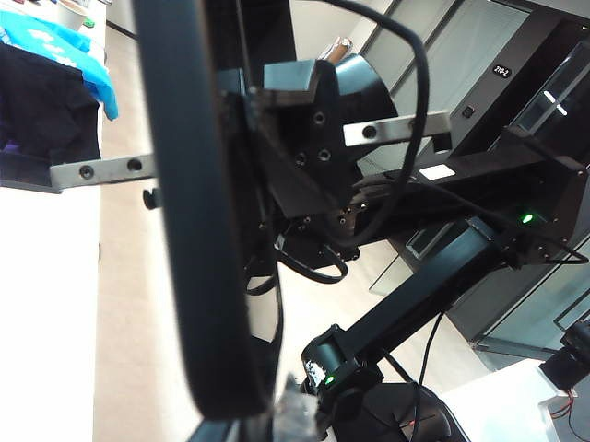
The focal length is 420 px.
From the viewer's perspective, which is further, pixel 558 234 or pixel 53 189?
pixel 53 189

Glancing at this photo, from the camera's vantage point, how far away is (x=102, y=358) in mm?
1357

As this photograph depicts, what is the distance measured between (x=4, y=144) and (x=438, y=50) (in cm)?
376.0

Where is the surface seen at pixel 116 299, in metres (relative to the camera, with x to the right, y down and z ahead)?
(-0.702, 0.293, 1.585)

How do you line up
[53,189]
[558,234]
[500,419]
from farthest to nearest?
1. [500,419]
2. [53,189]
3. [558,234]

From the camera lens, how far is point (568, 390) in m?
0.783

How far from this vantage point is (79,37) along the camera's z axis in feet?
3.479

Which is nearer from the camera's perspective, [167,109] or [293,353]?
[167,109]

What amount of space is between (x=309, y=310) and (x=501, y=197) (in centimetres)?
193.2

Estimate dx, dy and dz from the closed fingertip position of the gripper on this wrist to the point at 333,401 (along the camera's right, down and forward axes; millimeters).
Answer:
(43, 160, 370)

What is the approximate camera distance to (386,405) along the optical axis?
0.662 metres

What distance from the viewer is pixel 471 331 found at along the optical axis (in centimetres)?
291.7

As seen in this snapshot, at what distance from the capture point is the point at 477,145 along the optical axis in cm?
337.6

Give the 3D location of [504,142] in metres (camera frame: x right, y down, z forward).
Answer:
(0.197, -0.078, 0.410)

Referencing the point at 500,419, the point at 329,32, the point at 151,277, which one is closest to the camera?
the point at 500,419

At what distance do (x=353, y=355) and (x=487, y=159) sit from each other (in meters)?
0.245

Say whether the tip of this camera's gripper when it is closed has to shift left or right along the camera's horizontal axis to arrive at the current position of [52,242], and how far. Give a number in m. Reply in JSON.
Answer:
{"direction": "left", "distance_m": 0.319}

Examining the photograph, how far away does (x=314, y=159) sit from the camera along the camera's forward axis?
6.70 inches

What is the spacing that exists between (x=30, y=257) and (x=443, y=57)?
380.5cm

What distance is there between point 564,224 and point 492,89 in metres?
3.281

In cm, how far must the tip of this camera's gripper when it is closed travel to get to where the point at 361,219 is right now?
21.9

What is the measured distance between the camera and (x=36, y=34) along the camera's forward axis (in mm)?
890

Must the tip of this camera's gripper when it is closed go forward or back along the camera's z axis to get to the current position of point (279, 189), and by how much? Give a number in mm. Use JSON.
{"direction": "forward", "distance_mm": 59}

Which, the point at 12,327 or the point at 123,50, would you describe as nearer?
the point at 12,327

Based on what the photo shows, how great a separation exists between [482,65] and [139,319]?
3.184m

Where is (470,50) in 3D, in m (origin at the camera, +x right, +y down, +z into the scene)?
(1.393, -1.430, 3.495)

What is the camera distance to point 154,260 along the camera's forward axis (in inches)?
74.34
